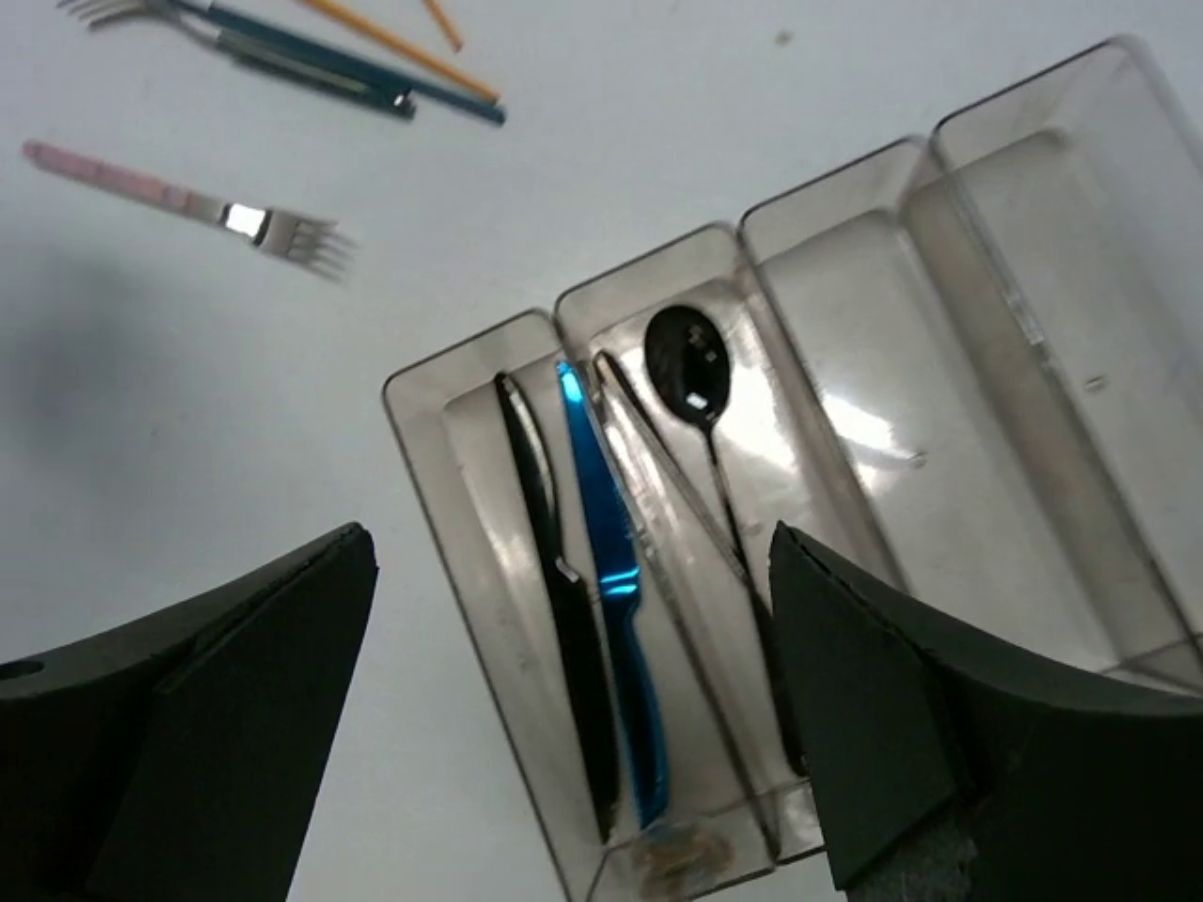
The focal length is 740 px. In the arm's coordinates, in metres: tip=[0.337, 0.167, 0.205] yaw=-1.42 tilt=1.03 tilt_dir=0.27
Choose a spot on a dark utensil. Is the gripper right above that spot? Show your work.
Dark utensil: at (578, 637)
Going straight down, the gripper lands at: (670, 551)
Offset right in the image ≈ -0.043 m
Offset up in the image ≈ -0.040 m
Image right, in the arm's axes = (cos(yaw), sin(yaw)) = (cos(-1.42), sin(-1.42)) = (0.150, -0.989)
Image up, in the arm's axes = (-sin(yaw), cos(yaw)) = (0.989, 0.150)
Move = offset right × image right + offset up × image up = -0.043 × (0.150, -0.989) + (-0.040) × (0.989, 0.150) = (-0.046, 0.037) m
New position = tip + move = (0.337, 0.167) + (-0.046, 0.037) = (0.291, 0.204) m
Distance to move = √((-0.046)² + 0.037²) = 0.059 m
Lined up (within 0.02 m)? 0.059 ≥ 0.02, so no
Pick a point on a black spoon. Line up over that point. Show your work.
Black spoon: at (687, 357)
Going straight down, the gripper lands at: (670, 551)
Offset right in the image ≈ 0.010 m
Offset up in the image ≈ 0.084 m
Image right, in the arm's axes = (cos(yaw), sin(yaw)) = (cos(-1.42), sin(-1.42)) = (0.150, -0.989)
Image up, in the arm's axes = (-sin(yaw), cos(yaw)) = (0.989, 0.150)
Move = offset right × image right + offset up × image up = 0.010 × (0.150, -0.989) + 0.084 × (0.989, 0.150) = (0.085, 0.003) m
New position = tip + move = (0.337, 0.167) + (0.085, 0.003) = (0.422, 0.170) m
Distance to move = √(0.085² + 0.003²) = 0.085 m
Lined up before the move (within 0.02 m)? 0.085 ≥ 0.02, so no
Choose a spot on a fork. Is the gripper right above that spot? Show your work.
Fork: at (297, 239)
Going straight down, the gripper lands at: (670, 551)
Offset right in the image ≈ -0.193 m
Offset up in the image ≈ 0.161 m
Image right, in the arm's axes = (cos(yaw), sin(yaw)) = (cos(-1.42), sin(-1.42)) = (0.150, -0.989)
Image up, in the arm's axes = (-sin(yaw), cos(yaw)) = (0.989, 0.150)
Move = offset right × image right + offset up × image up = -0.193 × (0.150, -0.989) + 0.161 × (0.989, 0.150) = (0.130, 0.215) m
New position = tip + move = (0.337, 0.167) + (0.130, 0.215) = (0.467, 0.382) m
Distance to move = √(0.130² + 0.215²) = 0.251 m
Lined up (within 0.02 m)? 0.251 ≥ 0.02, so no
